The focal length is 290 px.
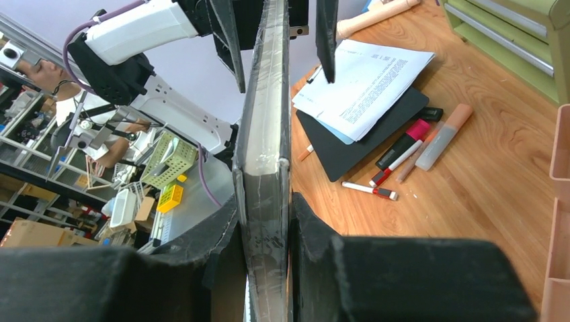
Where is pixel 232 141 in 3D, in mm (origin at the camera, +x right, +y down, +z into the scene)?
(-107, -40, 629)

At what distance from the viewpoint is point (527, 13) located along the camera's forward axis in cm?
28.8

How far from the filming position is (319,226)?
93 mm

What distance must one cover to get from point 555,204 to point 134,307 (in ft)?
1.272

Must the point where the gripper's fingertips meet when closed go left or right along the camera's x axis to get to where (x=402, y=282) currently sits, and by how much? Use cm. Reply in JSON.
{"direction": "right", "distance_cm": 1.9}

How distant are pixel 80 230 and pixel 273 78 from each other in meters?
5.120

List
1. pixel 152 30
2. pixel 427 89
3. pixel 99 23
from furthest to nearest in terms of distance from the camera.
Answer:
pixel 427 89
pixel 99 23
pixel 152 30

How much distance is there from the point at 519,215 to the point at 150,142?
1.504m

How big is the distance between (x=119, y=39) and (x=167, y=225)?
0.698m

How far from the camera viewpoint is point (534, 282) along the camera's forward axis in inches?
11.88

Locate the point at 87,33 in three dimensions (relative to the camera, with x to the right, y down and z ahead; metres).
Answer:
(-0.293, -0.190, 0.431)

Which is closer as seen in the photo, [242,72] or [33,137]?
[242,72]

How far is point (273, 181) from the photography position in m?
0.086

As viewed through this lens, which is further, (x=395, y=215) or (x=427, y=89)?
(x=427, y=89)

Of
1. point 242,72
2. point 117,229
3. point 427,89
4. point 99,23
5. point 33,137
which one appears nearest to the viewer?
point 242,72

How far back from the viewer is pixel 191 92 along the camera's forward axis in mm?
899

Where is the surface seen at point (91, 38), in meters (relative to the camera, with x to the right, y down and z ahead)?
(-0.281, -0.179, 0.421)

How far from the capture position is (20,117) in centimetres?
305.8

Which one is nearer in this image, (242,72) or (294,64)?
(242,72)

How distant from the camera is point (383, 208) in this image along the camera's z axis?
1.513 feet

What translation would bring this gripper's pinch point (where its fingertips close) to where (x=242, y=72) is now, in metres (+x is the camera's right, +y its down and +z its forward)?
(-0.028, -0.092, 0.096)

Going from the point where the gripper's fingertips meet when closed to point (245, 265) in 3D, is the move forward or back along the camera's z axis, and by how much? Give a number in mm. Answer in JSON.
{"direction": "back", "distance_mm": 41}

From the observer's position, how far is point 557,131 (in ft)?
0.913

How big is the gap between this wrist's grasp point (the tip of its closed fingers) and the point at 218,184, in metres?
0.749

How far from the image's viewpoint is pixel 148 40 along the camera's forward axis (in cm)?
41.6

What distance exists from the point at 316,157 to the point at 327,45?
39.5 cm

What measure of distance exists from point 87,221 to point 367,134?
4857mm
